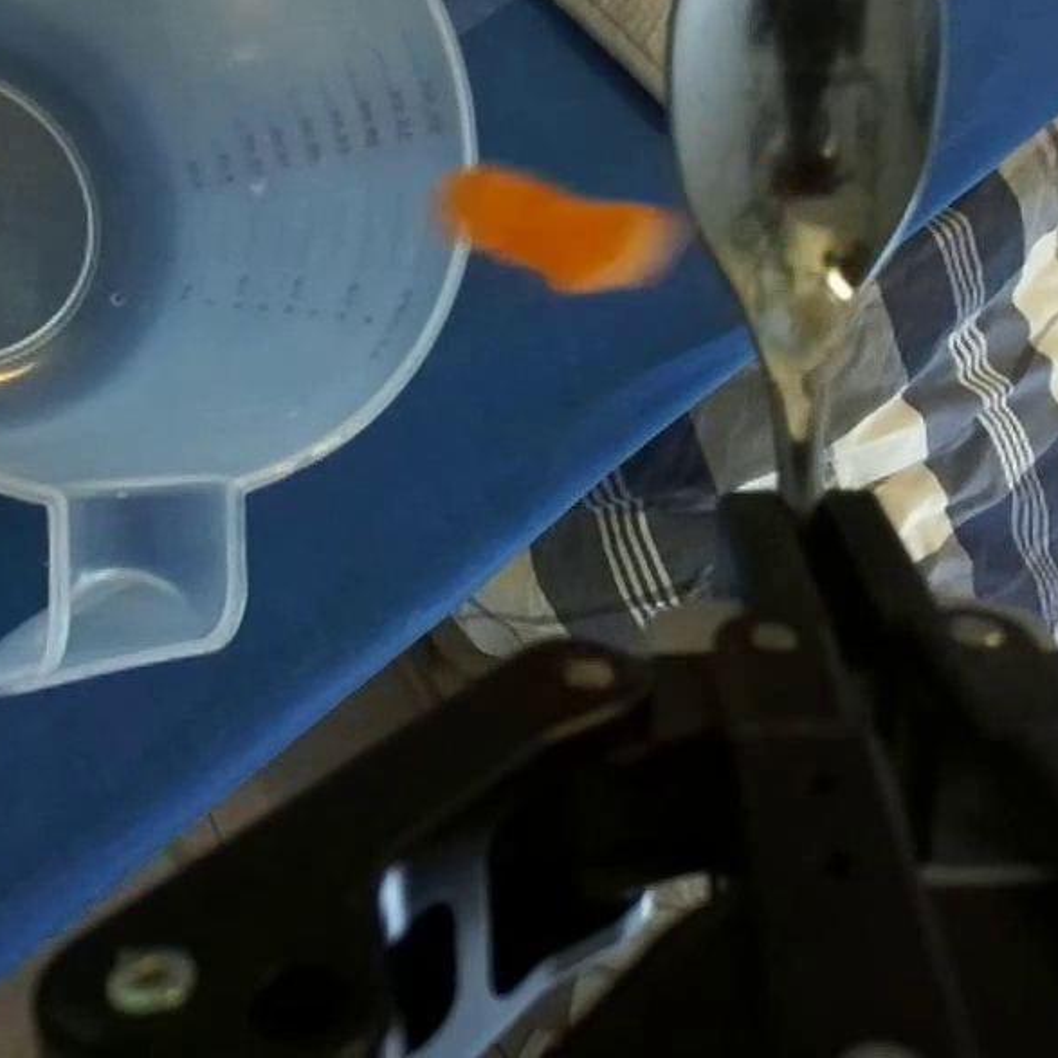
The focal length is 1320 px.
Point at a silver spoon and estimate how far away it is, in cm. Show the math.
Position in the image: (810, 85)
Edges: (674, 160), (927, 160)
Apparent size = 927 − 674 = 253 px
Real size ≈ 3.2 cm
Distance from the camera = focal length × real size / apparent size = 1320 × 3.2 / 253 = 16.7 cm
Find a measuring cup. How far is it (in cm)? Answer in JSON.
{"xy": [251, 355], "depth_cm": 30.8}
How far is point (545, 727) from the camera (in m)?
0.112
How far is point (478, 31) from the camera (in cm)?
41.8
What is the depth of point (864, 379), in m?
0.930
